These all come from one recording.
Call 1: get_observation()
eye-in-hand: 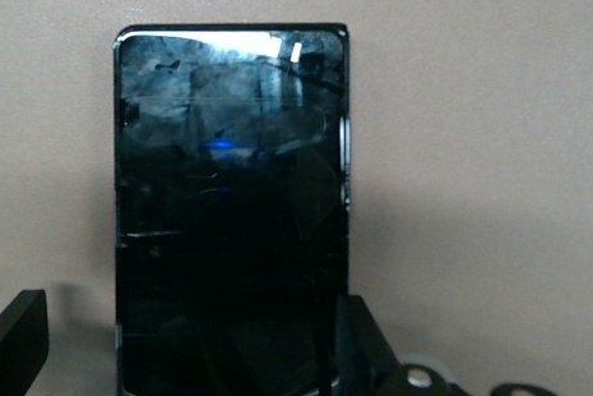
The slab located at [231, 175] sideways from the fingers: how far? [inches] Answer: Right by 0.5 inches.
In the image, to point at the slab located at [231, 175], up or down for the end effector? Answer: Up.
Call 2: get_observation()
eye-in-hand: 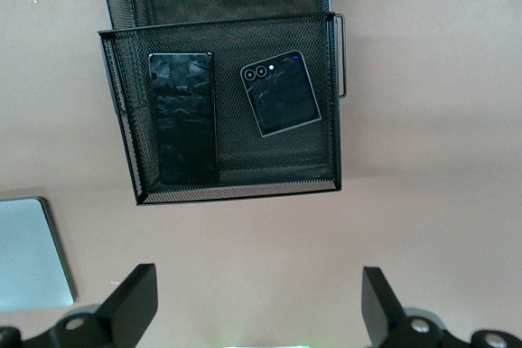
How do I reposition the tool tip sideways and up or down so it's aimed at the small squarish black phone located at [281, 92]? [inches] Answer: Right by 0.3 inches, then up by 3.7 inches.
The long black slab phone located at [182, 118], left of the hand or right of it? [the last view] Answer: Left.
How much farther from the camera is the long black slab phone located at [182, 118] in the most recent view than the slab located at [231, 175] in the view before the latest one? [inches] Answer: 10.0 inches.
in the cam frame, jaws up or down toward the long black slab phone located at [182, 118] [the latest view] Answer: Up.
